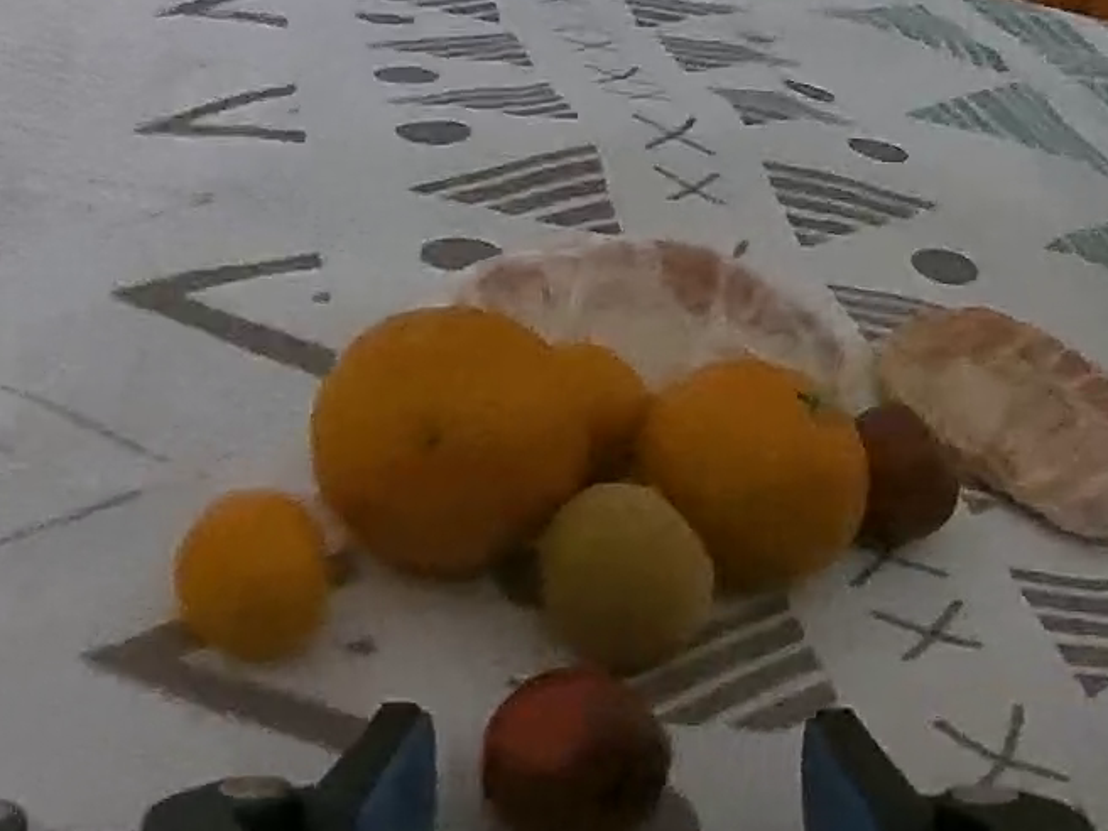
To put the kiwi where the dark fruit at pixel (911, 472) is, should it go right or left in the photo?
right
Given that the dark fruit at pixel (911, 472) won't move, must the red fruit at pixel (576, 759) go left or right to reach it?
right
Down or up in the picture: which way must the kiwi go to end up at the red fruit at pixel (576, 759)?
down
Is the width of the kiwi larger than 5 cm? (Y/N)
N
